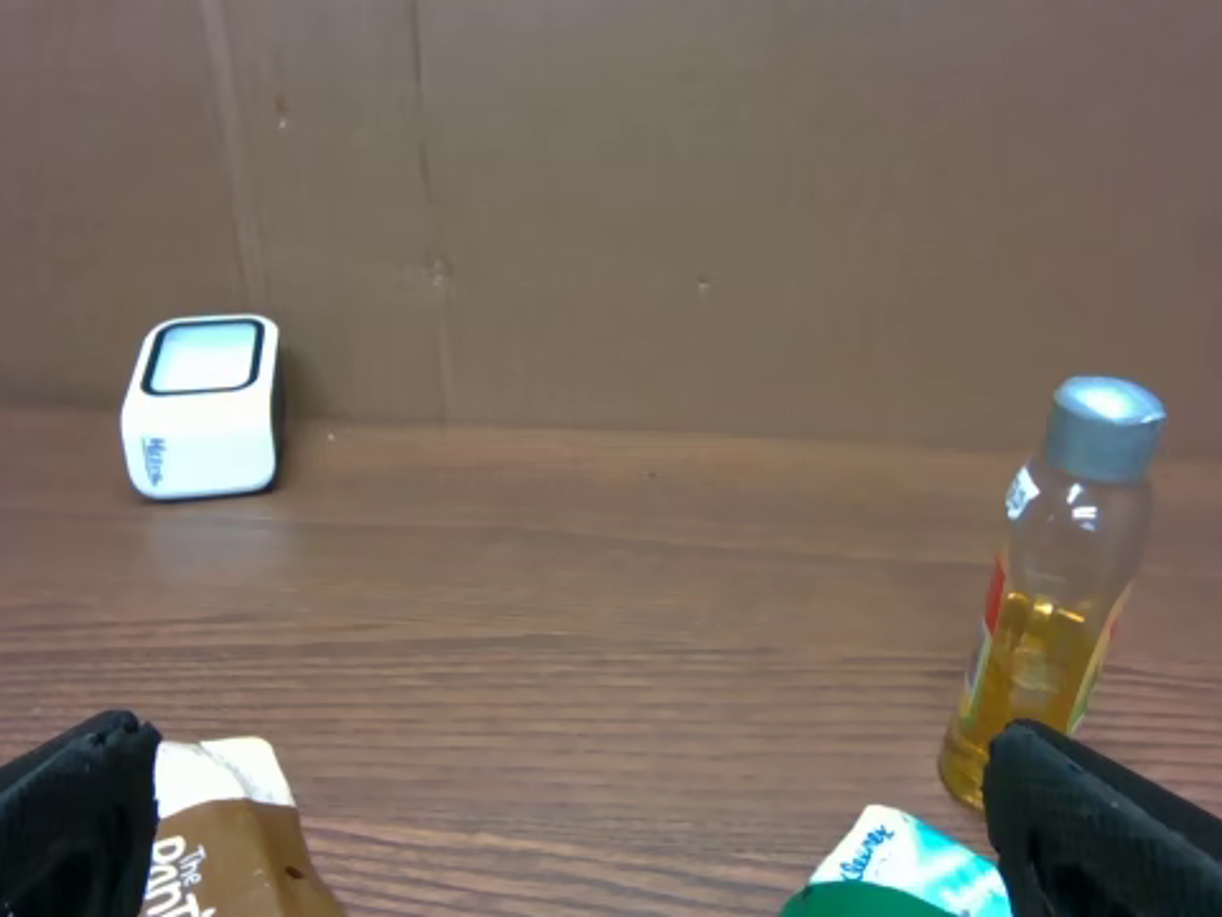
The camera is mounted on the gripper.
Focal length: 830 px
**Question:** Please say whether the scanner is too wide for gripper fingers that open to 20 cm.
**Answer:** no

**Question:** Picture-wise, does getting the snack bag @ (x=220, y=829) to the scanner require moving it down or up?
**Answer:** up

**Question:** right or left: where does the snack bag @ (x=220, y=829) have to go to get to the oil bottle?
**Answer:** right

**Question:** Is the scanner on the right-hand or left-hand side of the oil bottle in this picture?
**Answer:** left

